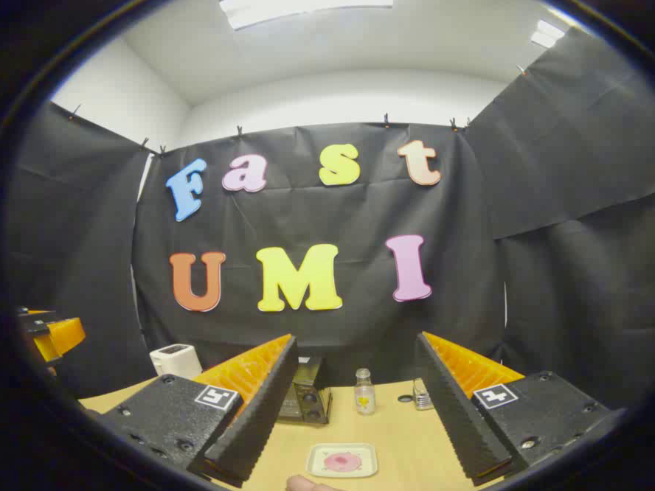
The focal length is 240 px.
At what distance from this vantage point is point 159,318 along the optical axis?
0.86 metres

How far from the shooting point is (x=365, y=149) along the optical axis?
3.418 feet

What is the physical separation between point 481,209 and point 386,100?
114.4cm

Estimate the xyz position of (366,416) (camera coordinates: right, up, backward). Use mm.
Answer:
(99, -603, -539)

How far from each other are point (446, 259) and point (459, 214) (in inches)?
9.57

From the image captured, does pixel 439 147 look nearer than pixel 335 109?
Yes

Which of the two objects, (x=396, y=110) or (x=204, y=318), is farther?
(x=396, y=110)

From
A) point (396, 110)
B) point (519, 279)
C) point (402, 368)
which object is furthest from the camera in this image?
point (396, 110)

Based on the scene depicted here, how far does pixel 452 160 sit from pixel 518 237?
0.53m

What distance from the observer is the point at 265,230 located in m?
0.99

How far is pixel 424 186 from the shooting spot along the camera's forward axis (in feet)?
3.22

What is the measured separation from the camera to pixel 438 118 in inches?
42.33

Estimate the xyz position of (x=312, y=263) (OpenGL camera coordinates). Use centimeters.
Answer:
(-6.2, -8.4, -96.4)

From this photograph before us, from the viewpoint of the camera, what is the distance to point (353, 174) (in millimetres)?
1016

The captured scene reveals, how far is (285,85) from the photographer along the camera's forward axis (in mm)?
1499

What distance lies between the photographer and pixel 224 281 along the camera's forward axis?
3.079ft

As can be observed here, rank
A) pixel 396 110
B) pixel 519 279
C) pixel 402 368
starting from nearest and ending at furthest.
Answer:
1. pixel 519 279
2. pixel 402 368
3. pixel 396 110

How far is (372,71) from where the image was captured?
1.46 meters

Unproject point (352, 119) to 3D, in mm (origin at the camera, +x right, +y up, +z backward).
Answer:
(119, 781, -1112)

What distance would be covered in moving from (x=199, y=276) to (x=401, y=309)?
2.906 ft

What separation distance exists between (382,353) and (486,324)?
49.3 centimetres

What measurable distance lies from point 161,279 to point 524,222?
5.174 feet

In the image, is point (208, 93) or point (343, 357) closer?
point (343, 357)
